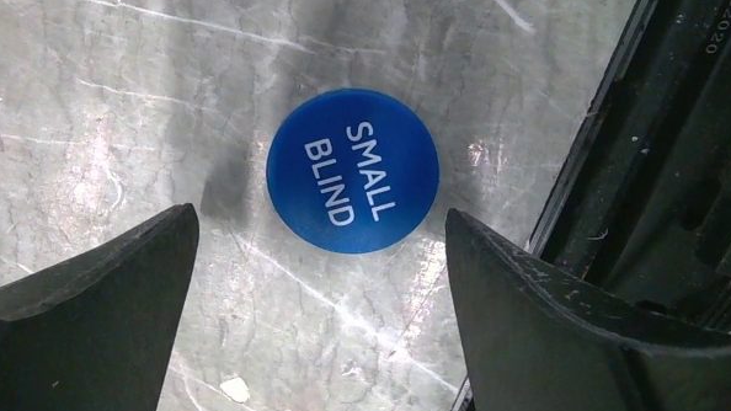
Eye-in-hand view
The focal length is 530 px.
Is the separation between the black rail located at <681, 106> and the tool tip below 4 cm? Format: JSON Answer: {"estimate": false}
